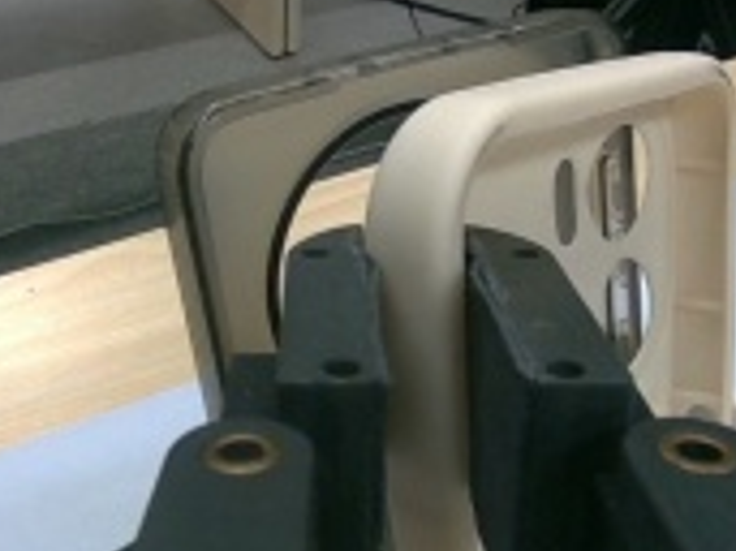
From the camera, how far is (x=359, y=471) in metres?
0.080

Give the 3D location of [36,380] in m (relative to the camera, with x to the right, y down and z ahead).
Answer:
(-0.114, 0.036, 0.317)

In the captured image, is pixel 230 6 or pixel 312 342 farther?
pixel 230 6

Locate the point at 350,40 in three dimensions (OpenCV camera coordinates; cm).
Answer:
(-3.5, -46.4, 183.1)

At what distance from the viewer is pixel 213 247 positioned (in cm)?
12.4

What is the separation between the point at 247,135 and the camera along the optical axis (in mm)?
124

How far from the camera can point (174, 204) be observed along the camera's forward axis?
12.1 centimetres

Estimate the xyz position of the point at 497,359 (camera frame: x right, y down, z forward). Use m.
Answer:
(0.012, 0.008, 0.086)

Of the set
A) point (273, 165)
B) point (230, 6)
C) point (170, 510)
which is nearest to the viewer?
point (170, 510)

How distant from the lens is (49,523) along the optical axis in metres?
0.253

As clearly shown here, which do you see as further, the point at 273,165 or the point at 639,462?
the point at 273,165

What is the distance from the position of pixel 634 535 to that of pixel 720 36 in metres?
1.563

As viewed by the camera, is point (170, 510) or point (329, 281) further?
point (329, 281)

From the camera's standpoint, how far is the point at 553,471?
0.257 ft

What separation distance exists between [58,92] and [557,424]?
5.690 feet

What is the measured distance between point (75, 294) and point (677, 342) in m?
0.236

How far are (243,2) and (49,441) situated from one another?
1.671 m

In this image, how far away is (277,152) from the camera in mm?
121

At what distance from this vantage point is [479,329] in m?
0.092

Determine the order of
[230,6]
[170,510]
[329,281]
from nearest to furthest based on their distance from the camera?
[170,510] → [329,281] → [230,6]

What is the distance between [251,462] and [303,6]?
1943 mm

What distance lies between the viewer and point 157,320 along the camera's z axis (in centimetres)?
34.1
